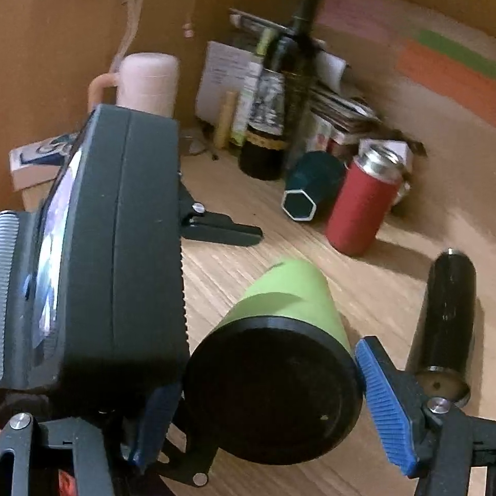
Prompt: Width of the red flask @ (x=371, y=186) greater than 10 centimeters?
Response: nope

